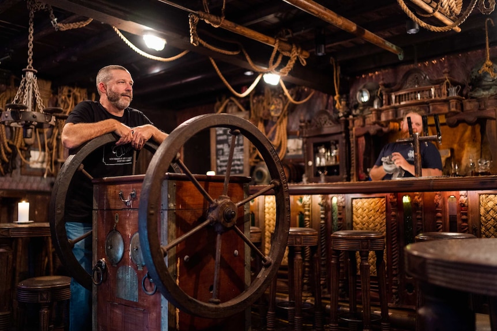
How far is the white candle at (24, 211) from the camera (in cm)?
379.9
